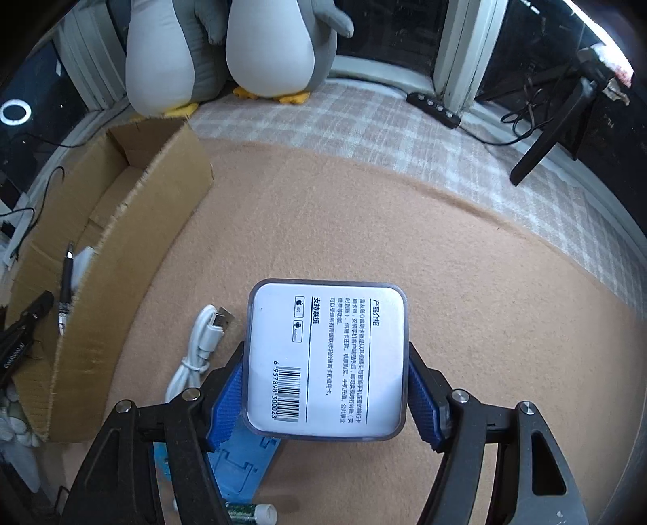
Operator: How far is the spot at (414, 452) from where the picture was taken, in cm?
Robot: about 11.8 cm
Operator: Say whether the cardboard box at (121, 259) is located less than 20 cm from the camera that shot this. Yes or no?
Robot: yes
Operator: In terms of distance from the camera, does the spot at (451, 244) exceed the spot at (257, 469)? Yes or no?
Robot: yes
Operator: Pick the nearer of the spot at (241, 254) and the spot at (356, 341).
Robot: the spot at (356, 341)
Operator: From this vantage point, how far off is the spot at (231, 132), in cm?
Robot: about 21.8 cm
